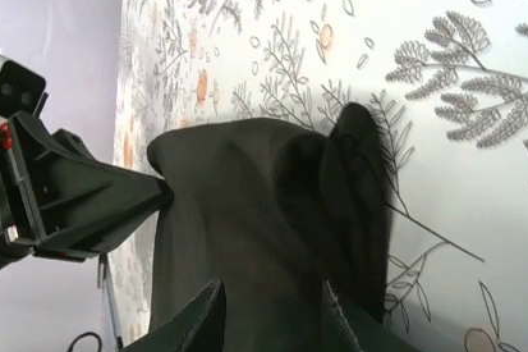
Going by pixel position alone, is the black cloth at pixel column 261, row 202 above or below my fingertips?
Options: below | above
above
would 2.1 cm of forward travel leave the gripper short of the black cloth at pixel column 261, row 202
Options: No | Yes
Yes
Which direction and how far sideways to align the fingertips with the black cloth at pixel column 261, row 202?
Left by 0.5 cm.
